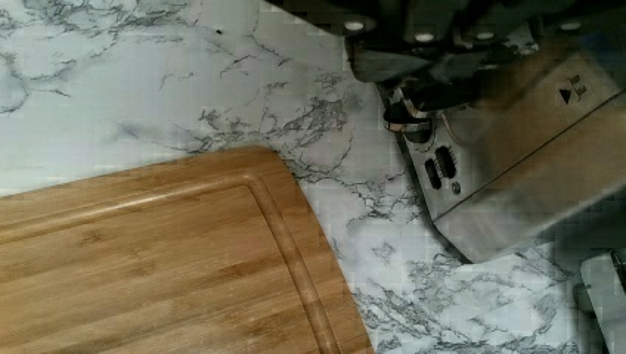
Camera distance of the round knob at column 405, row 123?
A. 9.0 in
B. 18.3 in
A
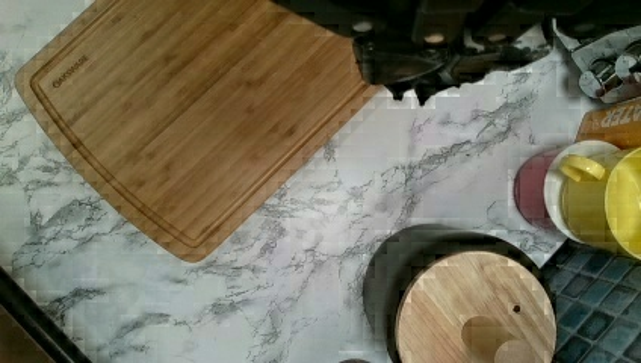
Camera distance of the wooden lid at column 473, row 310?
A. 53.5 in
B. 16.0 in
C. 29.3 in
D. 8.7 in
B
